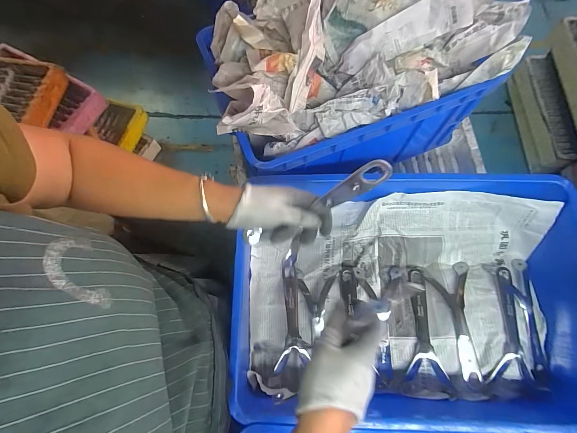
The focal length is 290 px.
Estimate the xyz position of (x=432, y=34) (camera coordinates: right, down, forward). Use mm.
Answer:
(253, -321, 518)

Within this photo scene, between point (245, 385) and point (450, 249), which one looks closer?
point (245, 385)

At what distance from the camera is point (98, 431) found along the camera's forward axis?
0.170 m

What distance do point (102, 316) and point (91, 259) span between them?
0.046m

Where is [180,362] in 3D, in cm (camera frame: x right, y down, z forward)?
(-10.3, 13.9, 28.0)

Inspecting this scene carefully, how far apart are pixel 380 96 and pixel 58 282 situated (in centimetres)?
51.1

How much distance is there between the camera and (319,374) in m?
0.267

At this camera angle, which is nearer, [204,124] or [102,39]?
[204,124]

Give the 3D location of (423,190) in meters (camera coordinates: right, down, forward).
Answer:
(0.230, -0.044, 0.500)

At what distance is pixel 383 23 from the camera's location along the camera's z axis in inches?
19.91

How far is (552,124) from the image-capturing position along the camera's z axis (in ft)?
3.998

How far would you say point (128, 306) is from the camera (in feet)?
0.748

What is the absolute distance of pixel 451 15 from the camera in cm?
48.9

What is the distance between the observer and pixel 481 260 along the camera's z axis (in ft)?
1.726

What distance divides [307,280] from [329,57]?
0.423 metres

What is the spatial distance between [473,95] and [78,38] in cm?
213.8

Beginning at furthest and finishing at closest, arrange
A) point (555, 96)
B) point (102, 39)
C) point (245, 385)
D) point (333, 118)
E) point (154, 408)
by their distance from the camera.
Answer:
point (102, 39), point (555, 96), point (333, 118), point (245, 385), point (154, 408)

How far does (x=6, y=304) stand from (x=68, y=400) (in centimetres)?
6.5

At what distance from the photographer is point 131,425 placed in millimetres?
191

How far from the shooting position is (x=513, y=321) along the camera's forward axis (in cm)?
47.8

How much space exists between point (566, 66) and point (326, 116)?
1293 mm

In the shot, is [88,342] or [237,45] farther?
[237,45]

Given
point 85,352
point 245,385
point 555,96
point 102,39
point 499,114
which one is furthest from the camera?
point 102,39
